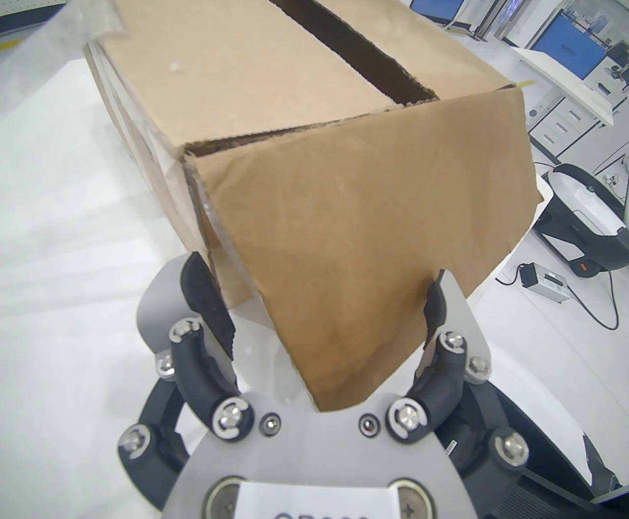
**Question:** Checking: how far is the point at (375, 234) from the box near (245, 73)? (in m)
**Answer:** 0.087 m

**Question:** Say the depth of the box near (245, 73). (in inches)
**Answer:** 3.7 in

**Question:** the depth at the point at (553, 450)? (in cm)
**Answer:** 44.2 cm

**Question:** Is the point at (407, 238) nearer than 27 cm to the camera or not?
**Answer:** Yep

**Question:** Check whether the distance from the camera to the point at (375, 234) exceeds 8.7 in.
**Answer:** Nope

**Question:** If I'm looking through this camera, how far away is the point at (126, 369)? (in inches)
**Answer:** 6.5 in

